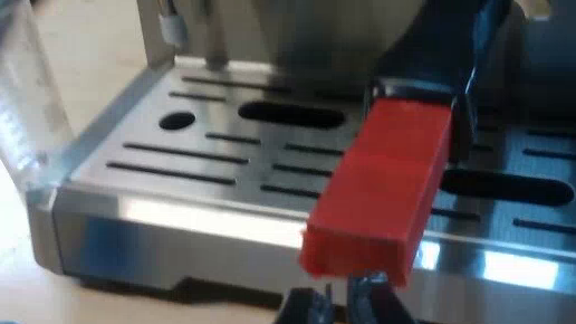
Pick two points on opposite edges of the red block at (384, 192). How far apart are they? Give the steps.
True size ≈ 2.2 cm
Edges: (333, 175), (429, 207)
Size in pixels = √((429 - 333)² + (207 - 175)²) = 101 px
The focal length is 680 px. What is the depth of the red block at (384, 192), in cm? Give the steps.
Depth = focal length · true size / size in pixels = 680 · 2.2 / 101 = 14.8 cm
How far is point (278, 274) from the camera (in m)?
0.292
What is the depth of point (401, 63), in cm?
17.1
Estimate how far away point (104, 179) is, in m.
0.318
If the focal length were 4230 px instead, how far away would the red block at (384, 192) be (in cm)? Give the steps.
Depth = focal length · true size / size in pixels = 4230 · 2.2 / 101 = 92.1 cm
